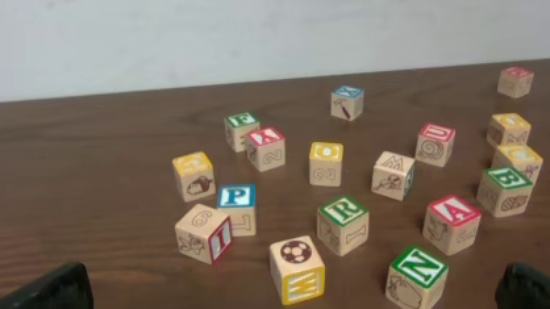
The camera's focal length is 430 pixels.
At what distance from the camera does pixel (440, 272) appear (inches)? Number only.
10.8
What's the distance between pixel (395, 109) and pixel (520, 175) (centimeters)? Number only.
19.8
